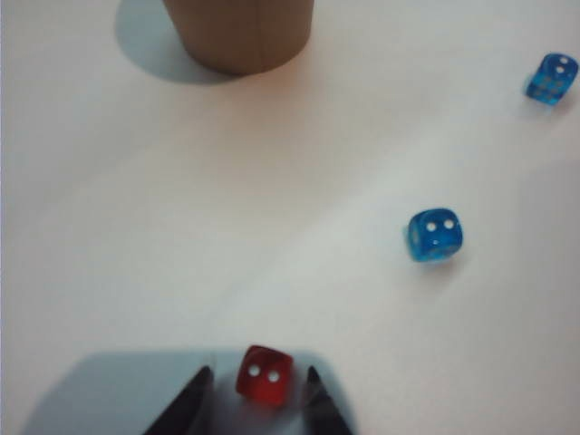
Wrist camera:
**Question:** Could you work out how far sideways the hand has to go to line up with the red die @ [265, 374]? Give it in metres.
**Answer:** 0.002 m right

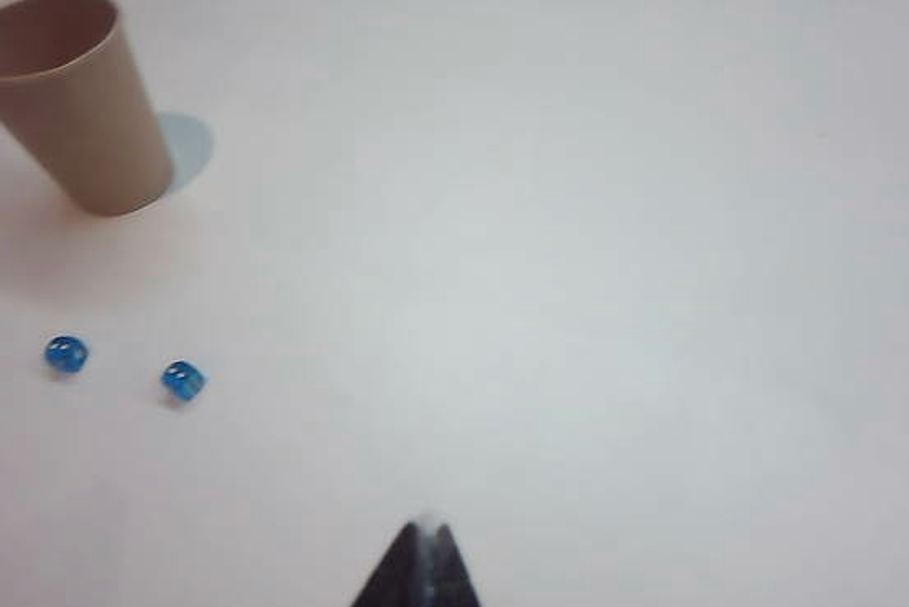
**Question:** Could you work out how far sideways the hand has to go to line up with the cup?
1. 0.182 m left
2. 0.182 m right
**Answer:** 1

